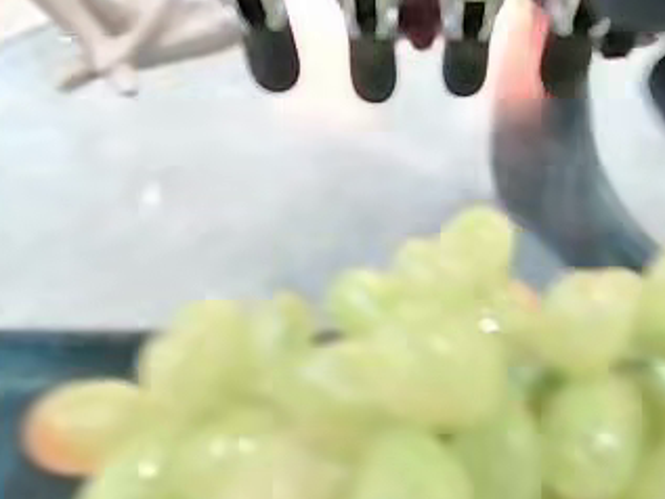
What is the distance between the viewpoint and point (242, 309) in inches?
6.33

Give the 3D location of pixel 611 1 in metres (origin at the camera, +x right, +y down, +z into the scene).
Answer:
(0.025, -0.022, 0.056)

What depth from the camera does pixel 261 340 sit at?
14.8 centimetres

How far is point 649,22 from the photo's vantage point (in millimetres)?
54

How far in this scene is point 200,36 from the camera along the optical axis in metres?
0.391

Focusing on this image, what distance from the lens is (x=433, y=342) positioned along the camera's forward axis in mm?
122

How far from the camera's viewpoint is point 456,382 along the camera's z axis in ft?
0.389

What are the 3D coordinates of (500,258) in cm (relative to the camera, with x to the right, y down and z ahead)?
(4.3, 0.3, 16.4)

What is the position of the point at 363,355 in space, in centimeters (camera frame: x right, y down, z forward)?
(0.6, 2.0, 12.5)

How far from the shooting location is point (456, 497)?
0.357 ft

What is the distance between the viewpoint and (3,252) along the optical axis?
1.071 feet

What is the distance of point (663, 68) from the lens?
5.7 cm
